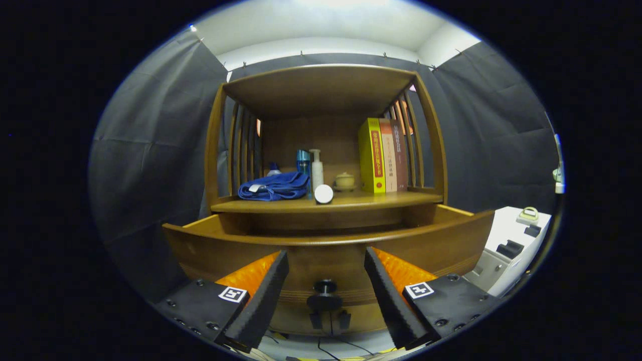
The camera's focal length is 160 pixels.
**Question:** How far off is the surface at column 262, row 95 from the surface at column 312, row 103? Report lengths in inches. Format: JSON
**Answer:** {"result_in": 7.3}

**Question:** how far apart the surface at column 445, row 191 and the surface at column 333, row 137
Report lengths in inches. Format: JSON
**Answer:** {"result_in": 19.7}

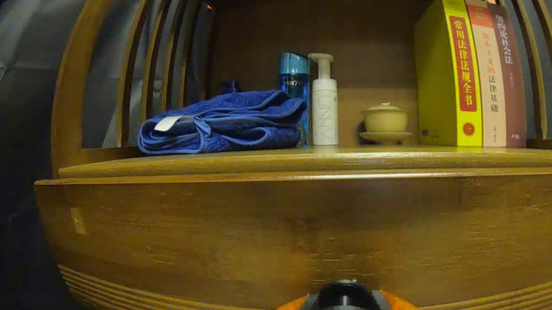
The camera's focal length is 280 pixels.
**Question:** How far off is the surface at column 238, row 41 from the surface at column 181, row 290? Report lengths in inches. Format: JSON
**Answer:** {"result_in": 21.9}

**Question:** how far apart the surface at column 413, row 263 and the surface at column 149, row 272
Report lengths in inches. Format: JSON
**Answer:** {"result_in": 7.9}

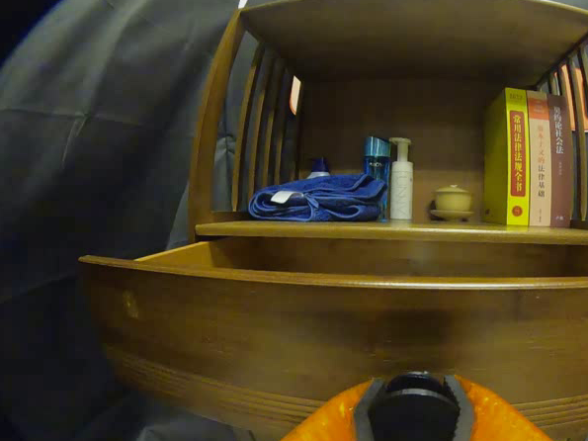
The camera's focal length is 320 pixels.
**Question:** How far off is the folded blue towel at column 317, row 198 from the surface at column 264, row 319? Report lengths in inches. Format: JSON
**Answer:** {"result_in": 12.5}

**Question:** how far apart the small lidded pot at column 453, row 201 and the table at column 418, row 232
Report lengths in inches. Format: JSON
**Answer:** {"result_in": 11.6}

